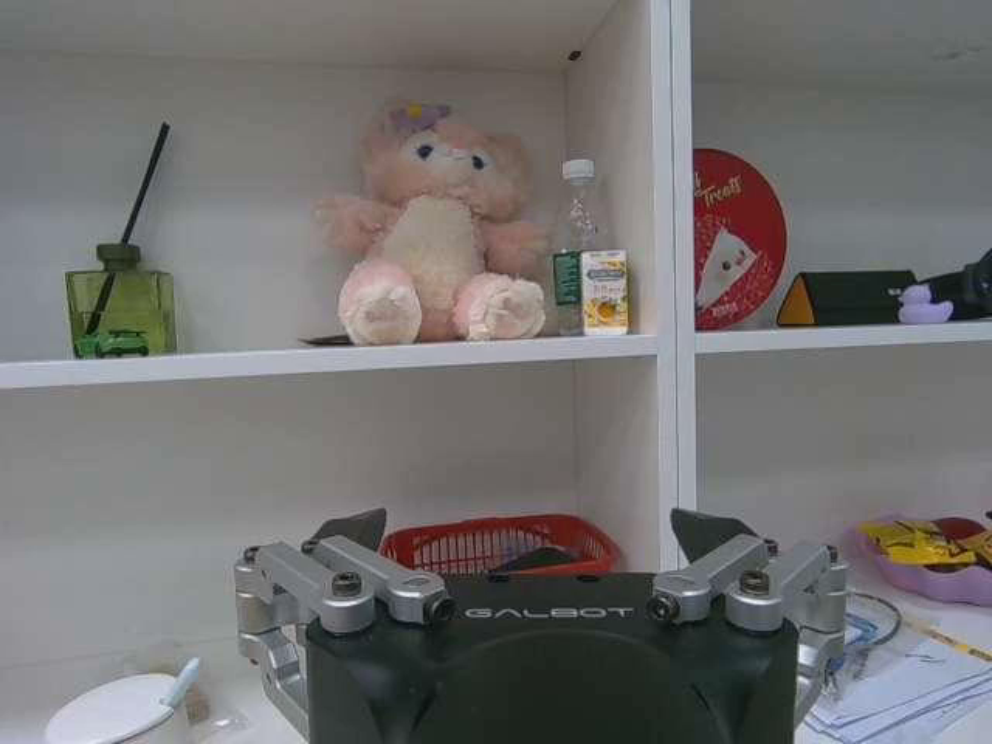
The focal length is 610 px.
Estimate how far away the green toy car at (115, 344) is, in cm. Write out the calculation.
Actual span ≈ 5.4 cm
Edges: (76, 344), (146, 344)
Apparent span = 146 − 76 = 70 px
Depth = focal length × actual span ÷ apparent span = 610 × 5.4 ÷ 70 = 47.1 cm
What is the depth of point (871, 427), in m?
0.881
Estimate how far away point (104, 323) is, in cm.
63.8
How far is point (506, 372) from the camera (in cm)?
76.9
